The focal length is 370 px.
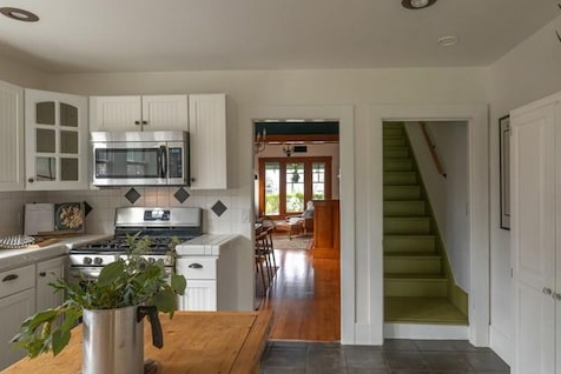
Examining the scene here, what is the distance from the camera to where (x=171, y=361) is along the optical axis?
1.00 meters

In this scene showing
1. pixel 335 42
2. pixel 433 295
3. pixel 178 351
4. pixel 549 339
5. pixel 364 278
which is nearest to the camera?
pixel 178 351

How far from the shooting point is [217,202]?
3.35 metres

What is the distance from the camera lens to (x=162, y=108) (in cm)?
308

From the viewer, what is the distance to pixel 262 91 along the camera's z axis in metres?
3.32

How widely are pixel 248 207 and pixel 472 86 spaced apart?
222 centimetres

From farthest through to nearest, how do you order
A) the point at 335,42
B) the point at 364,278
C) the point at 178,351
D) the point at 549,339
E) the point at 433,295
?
the point at 433,295
the point at 364,278
the point at 335,42
the point at 549,339
the point at 178,351

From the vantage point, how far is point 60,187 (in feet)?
9.70

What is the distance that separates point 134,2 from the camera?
7.00ft

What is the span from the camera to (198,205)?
3.35 metres

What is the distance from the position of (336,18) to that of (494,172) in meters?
1.89

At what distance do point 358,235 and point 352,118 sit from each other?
1038 mm

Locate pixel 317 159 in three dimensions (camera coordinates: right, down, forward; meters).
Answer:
(1.15, -0.85, 11.54)

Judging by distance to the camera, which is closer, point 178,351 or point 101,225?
point 178,351

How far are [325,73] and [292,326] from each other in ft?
8.00

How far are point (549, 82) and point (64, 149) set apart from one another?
3.55 metres

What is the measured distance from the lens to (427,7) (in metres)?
2.20

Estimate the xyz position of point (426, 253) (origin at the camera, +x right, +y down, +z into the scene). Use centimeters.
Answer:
(172, 79, 434)

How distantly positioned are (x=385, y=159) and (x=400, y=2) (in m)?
3.53

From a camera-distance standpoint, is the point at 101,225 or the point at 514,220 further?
the point at 101,225

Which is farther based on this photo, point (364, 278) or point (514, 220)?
point (364, 278)

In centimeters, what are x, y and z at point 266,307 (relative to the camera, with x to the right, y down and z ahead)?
(-16, 141, 424)

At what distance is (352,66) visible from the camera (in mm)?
3200
